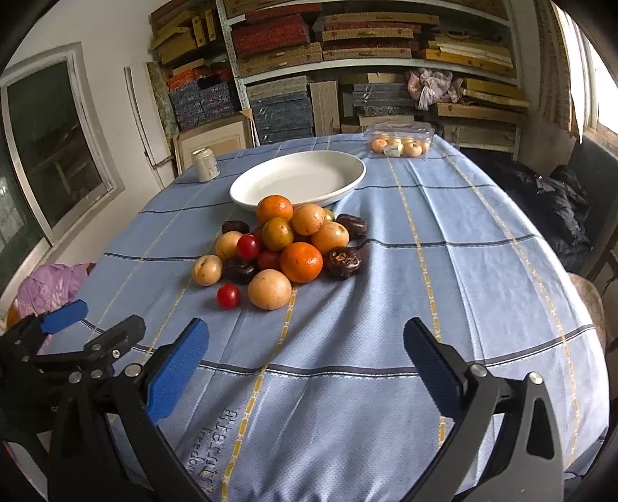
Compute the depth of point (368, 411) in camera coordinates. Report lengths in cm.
14.7 cm
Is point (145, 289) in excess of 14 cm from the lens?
Yes
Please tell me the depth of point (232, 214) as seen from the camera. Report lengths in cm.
41.9 cm
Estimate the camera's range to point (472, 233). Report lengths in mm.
274 mm
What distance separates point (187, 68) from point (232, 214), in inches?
66.0 in
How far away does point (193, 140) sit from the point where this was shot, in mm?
1392 mm
